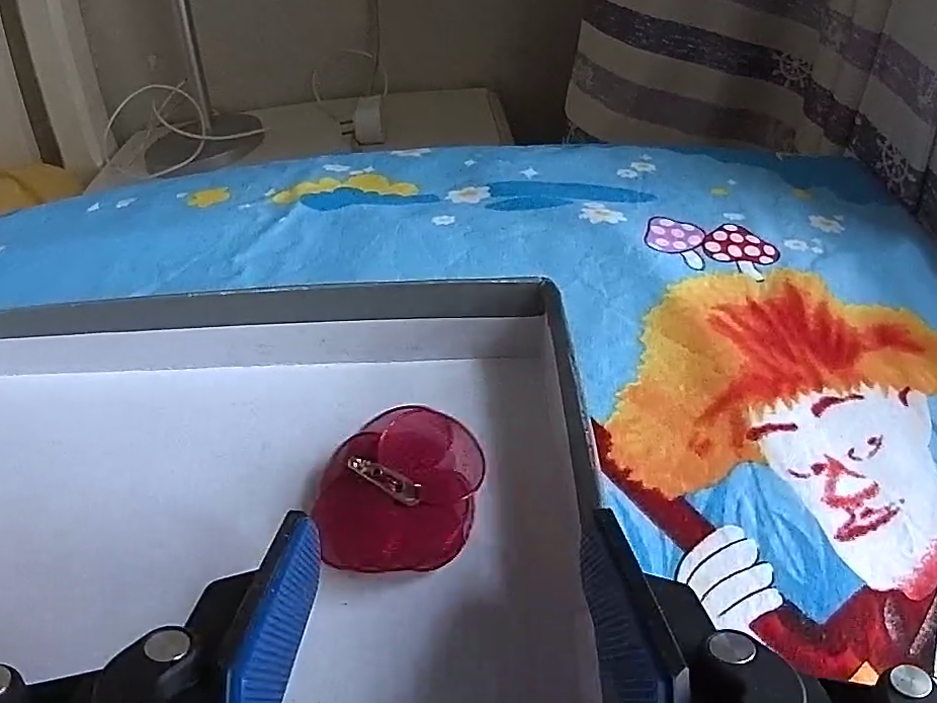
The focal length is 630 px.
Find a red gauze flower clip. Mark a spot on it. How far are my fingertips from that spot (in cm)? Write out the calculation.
Where the fingertips would meet: pixel (453, 547), depth ≈ 12.9 cm
Red gauze flower clip: pixel (397, 489), depth ≈ 14.4 cm
Forward = object depth - fingertip depth = 14.4 - 12.9 = 1.5 cm
Right of the fingertips ≈ -1.3 cm
Down from the fingertips ≈ -1.0 cm
Straight-line distance = √(forward² + right² + down²) = √(1.5² + (-1.3)² + (-1.0)²) = 2.2 cm
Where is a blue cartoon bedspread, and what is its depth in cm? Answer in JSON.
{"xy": [825, 434], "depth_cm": 18.1}
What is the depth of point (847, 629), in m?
0.135
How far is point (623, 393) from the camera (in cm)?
19.7
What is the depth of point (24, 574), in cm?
15.1
